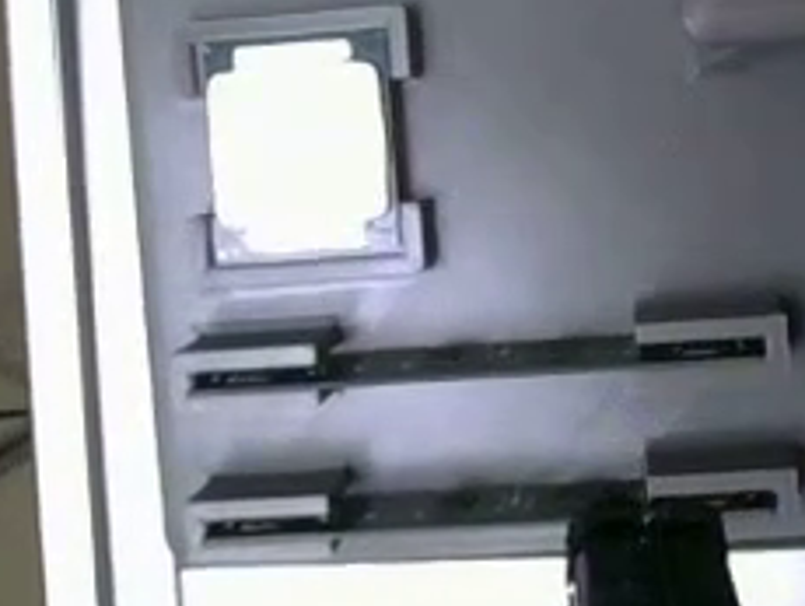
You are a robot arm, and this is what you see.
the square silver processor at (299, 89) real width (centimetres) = 5
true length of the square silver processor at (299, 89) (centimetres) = 6
